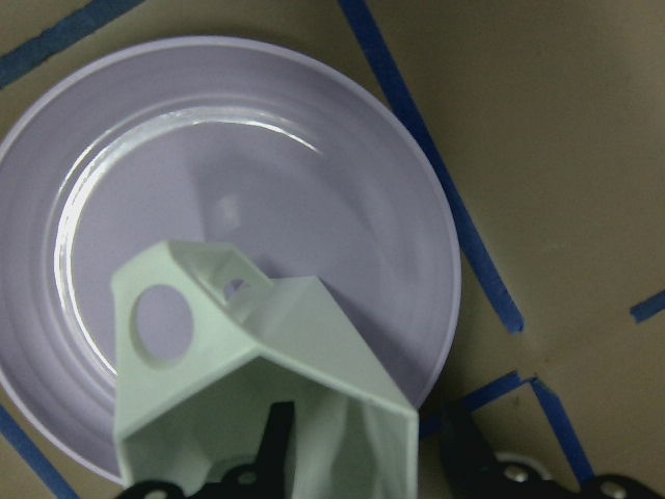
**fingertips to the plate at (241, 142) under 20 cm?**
yes

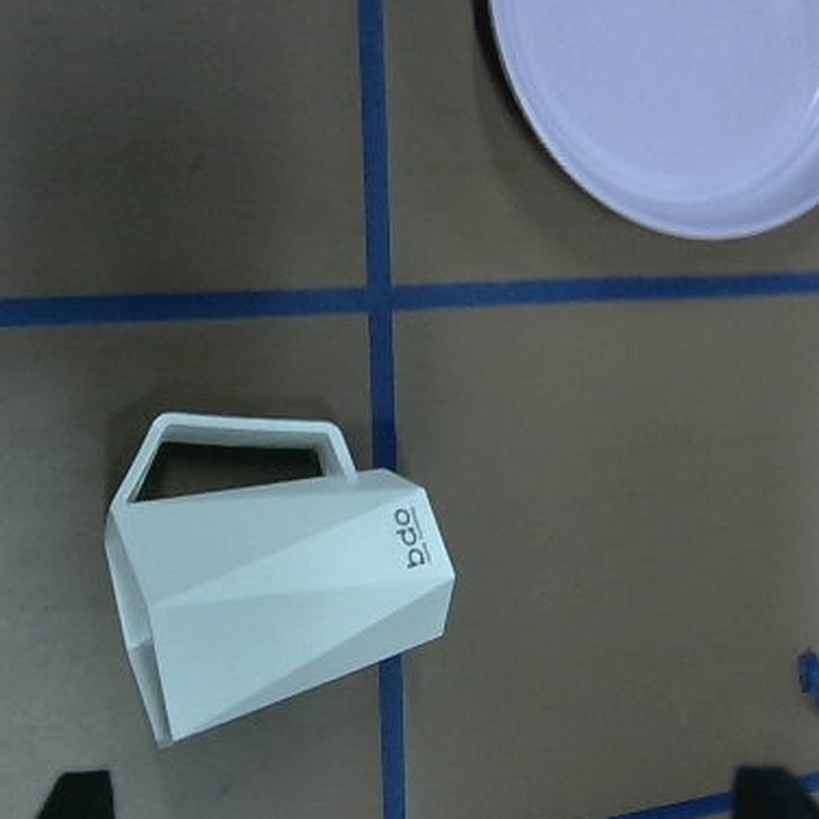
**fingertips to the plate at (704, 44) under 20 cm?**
no

